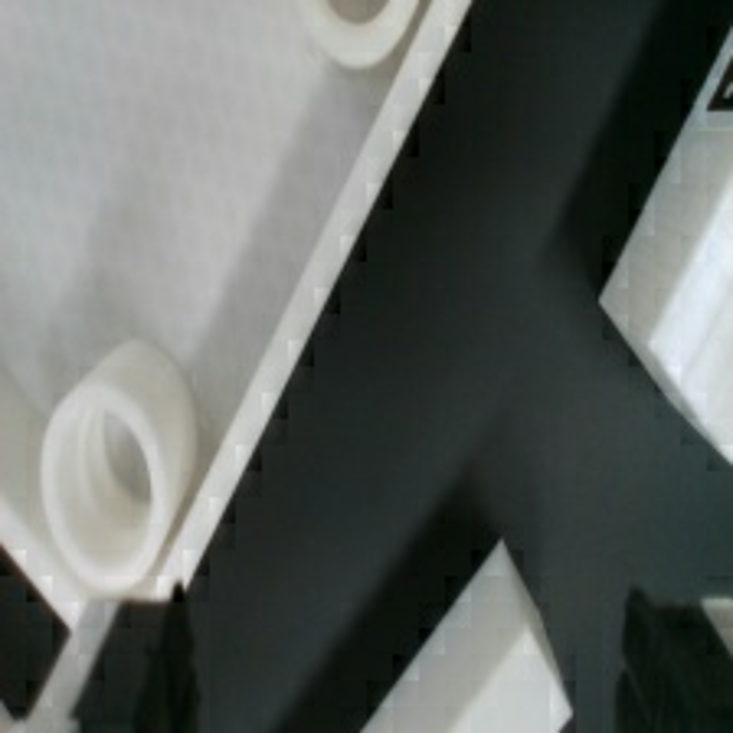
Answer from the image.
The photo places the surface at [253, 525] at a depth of 16.8 centimetres.
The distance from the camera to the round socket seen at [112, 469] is 16.4 centimetres.
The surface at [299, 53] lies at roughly 14.6 centimetres from the camera.
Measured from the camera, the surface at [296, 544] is 16.9 centimetres away.
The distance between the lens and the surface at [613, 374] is 16.1 centimetres.
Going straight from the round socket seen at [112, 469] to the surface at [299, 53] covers 9.3 centimetres.
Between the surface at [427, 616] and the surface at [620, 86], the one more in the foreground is the surface at [620, 86].
